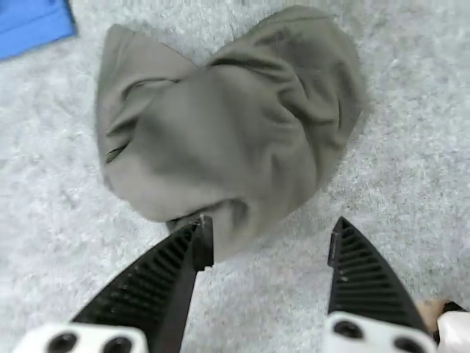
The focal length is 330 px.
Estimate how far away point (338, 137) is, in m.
0.26
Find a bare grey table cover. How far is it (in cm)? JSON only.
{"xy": [412, 146], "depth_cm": 26.3}
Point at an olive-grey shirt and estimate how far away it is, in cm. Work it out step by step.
Location: (228, 132)
Endpoints: (98, 150), (356, 123)
Span in pixels = sqrt((356 - 98)**2 + (150 - 123)**2) = 259 px
Actual span ~ 20.0 cm
Depth = focal length * actual span / span in pixels = 330 * 20.0 / 259 = 25.5 cm
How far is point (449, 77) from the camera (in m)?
0.25
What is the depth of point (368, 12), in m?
0.24
